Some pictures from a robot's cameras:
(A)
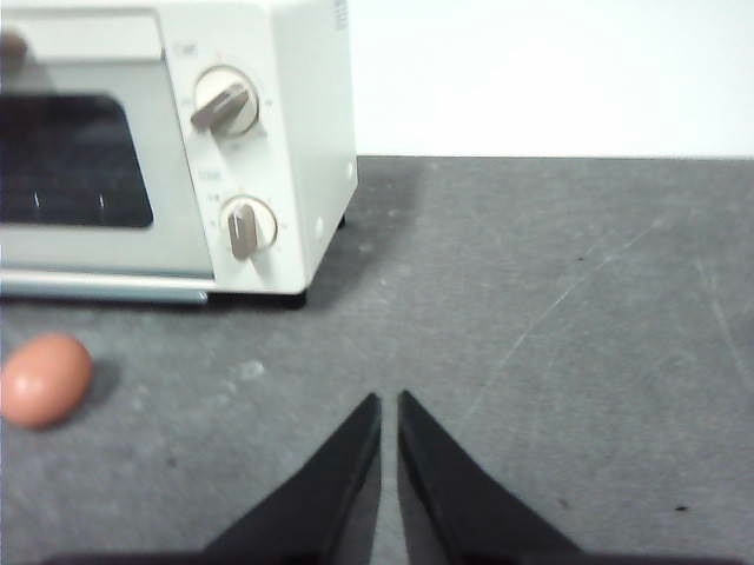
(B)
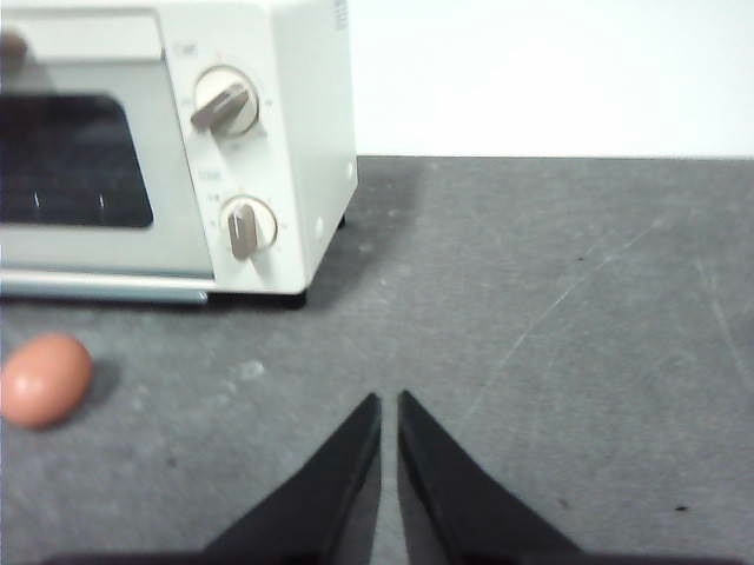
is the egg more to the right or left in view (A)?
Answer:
Left
